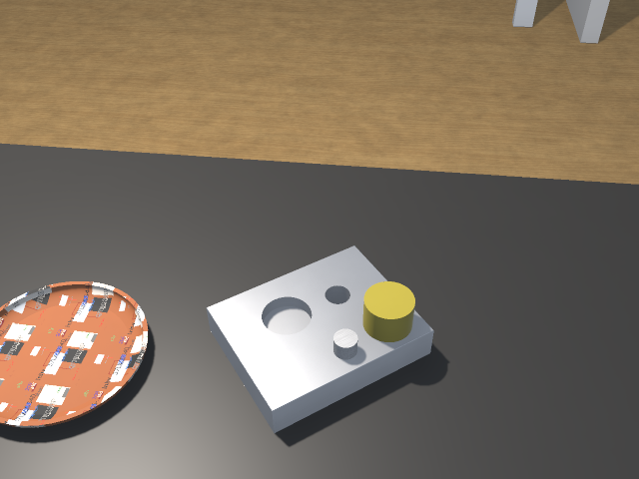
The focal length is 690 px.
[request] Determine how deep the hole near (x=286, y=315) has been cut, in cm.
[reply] 1.5
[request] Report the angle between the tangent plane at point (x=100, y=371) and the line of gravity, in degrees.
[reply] 90
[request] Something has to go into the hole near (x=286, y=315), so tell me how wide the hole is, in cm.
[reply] 5.1
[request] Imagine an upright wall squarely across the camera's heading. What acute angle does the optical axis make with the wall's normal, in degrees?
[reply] 42
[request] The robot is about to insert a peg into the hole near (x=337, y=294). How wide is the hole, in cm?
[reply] 2.7
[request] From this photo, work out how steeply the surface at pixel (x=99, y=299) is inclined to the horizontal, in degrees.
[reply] 25
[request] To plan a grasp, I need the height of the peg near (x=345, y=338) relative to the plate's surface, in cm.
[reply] 1.8
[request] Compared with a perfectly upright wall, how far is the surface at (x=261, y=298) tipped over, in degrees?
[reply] 90
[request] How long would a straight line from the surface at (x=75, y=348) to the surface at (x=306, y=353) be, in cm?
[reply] 24.5
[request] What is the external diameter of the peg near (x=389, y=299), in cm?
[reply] 5.0
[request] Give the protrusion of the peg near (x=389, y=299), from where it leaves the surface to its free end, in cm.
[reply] 3.5
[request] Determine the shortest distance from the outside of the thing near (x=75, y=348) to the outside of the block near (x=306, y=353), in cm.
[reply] 6.3
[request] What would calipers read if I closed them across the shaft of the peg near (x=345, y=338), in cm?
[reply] 2.3
